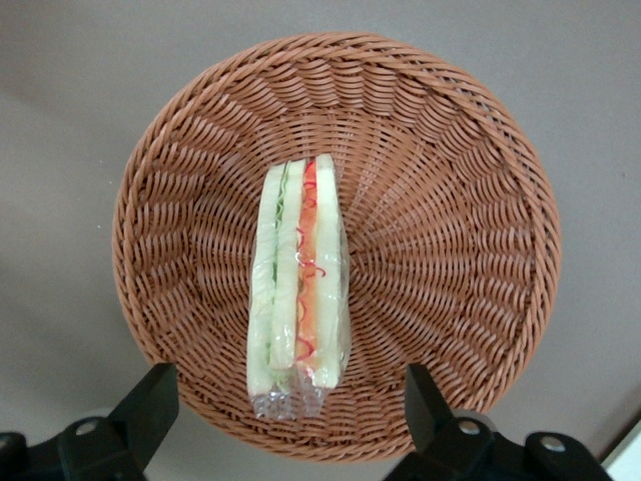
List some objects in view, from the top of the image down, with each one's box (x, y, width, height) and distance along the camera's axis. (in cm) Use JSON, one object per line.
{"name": "brown wicker basket", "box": [113, 33, 447, 429], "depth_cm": 27.8}
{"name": "wrapped sandwich", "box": [246, 154, 105, 265], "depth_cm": 19.6}

